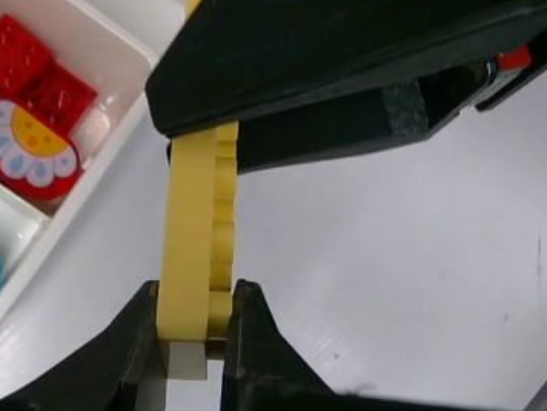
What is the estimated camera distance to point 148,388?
0.265ft

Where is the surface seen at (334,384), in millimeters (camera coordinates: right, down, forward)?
(40, 119, 403)

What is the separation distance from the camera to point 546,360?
471 millimetres

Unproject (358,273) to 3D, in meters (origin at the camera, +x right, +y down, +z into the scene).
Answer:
(0.057, 0.046, 0.418)

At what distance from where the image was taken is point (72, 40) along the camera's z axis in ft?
0.98

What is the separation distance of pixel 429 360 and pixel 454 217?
0.10 meters

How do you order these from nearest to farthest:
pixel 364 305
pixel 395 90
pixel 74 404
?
pixel 74 404
pixel 395 90
pixel 364 305

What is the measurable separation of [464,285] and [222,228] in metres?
0.36

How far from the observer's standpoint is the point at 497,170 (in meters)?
0.47

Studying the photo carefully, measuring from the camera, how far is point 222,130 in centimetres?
13.5

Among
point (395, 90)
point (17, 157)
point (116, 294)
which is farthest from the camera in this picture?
point (116, 294)

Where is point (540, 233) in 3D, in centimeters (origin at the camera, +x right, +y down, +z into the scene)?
(20.1, 2.2, 47.9)

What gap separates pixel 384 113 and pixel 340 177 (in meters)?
0.23

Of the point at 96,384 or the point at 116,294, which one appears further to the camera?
the point at 116,294

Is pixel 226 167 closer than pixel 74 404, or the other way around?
pixel 74 404

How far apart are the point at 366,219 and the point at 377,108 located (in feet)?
0.80

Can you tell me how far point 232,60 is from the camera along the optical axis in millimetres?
123

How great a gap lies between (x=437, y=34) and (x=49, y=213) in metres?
0.26

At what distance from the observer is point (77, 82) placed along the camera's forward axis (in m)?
0.33

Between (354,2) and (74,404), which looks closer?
(74,404)

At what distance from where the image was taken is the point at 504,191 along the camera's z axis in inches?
18.51

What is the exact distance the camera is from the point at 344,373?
0.41 m

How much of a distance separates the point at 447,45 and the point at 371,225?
311mm
